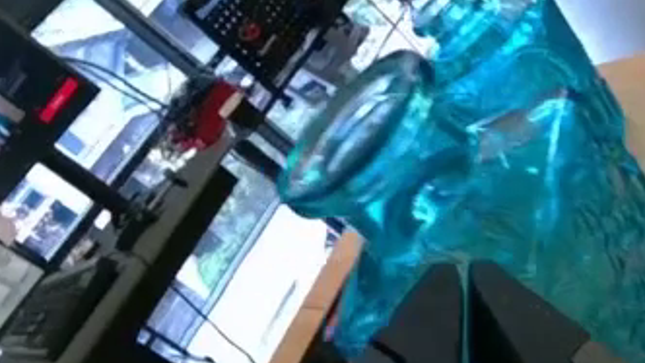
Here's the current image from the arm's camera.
1. the camera and the spot at 115,321 less than 70 centimetres apart?
no
2. Find the distance between the spot at 443,344 and the camera. A rough figure will do.
about 7 centimetres
3. How far does the spot at 115,321 sit from the spot at 638,98? A rough figure will do.
about 78 centimetres
